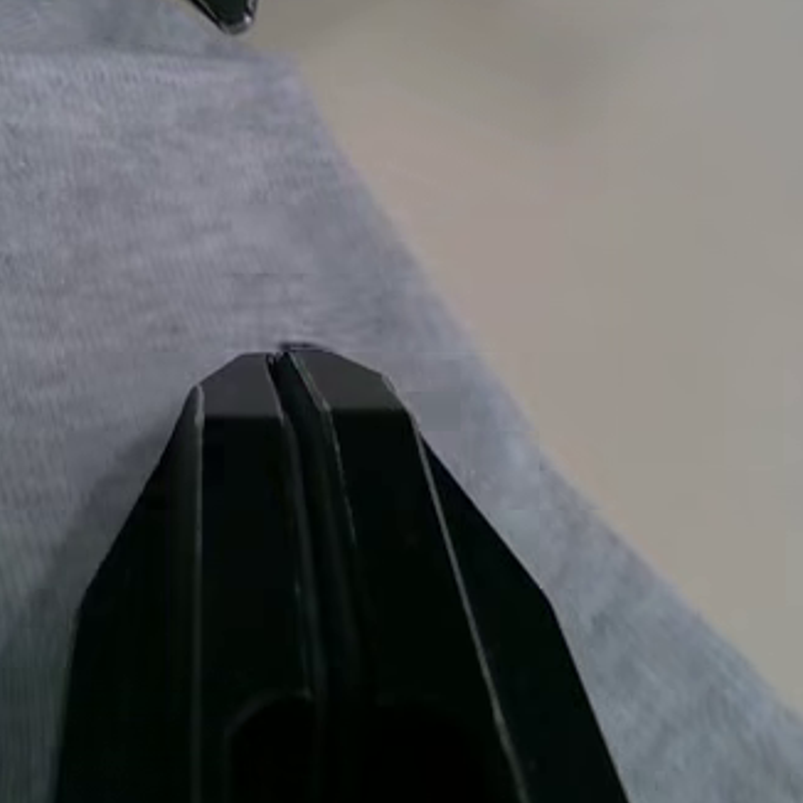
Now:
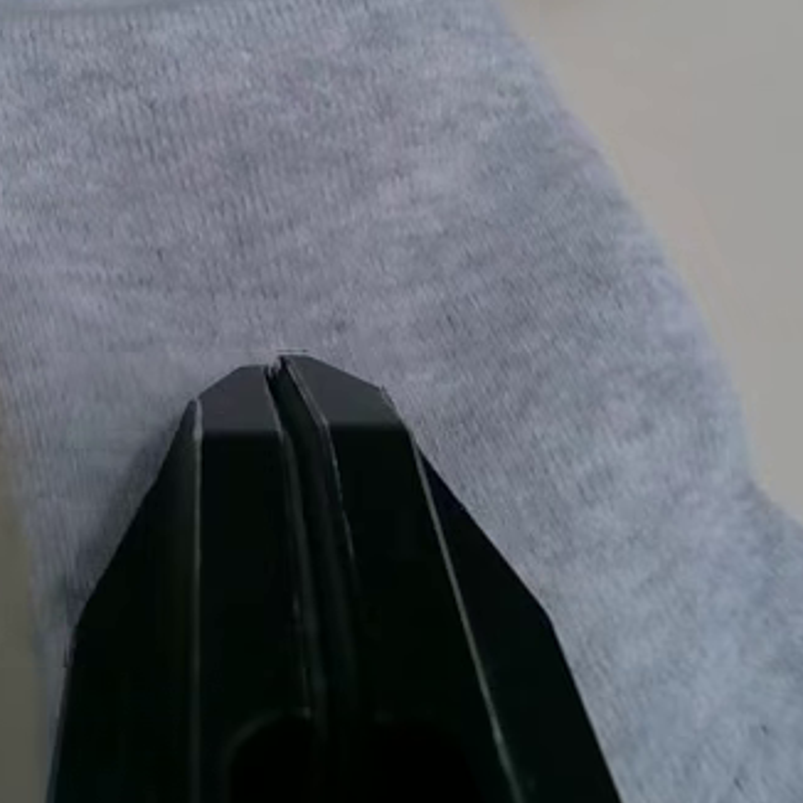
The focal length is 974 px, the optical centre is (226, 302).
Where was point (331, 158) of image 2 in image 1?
[157, 204]
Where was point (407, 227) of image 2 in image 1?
[225, 269]
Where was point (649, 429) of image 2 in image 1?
hidden
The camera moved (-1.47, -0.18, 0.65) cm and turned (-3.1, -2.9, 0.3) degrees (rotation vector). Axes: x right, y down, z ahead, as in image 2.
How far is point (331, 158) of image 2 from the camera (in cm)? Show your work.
In image 1: (157, 204)
Lens distortion: small
With the camera's turn undone = (157, 204) rotated by (3.1, 2.9, -0.3) degrees = (205, 151)
Disparity in x = 205 - 331 = -126 px
Pixels from centre = 205 - 226 = -21 px
Depth = (focal length × move right - pixels from centre × move ahead) / disparity = (974 × (-1.47) - (-21) × 0.65) / (-126) = (-1431.78 - (-13.65)) / (-126) = -1418.13 / (-126) = 11.3 cm
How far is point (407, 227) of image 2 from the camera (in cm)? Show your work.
In image 1: (225, 269)
Lens distortion: small
With the camera's turn undone = (225, 269) rotated by (3.1, 2.9, -0.3) degrees = (274, 216)
Disparity in x = 274 - 407 = -133 px
Pixels from centre = 274 - 226 = 48 px
Depth = (focal length × move right - pixels from centre × move ahead) / disparity = (974 × (-1.47) - 48 × 0.65) / (-133) = (-1431.78 - 31.2) / (-133) = -1462.98 / (-133) = 11.0 cm
